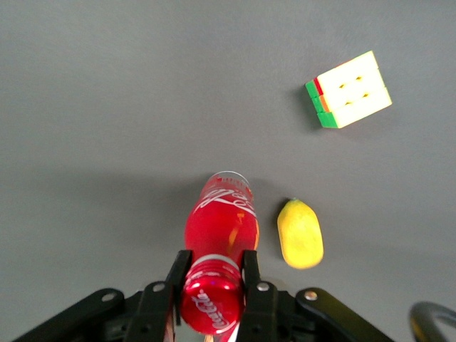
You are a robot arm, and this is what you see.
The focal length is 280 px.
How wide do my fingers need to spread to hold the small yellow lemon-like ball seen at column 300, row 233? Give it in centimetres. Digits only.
4.7
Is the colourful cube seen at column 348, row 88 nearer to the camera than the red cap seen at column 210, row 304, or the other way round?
red cap
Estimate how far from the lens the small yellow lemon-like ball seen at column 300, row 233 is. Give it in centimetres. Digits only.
30.7
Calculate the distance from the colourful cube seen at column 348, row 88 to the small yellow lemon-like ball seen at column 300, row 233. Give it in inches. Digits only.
6.3
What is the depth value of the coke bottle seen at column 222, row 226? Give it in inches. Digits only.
6.4
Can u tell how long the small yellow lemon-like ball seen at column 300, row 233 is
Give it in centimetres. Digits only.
8.1
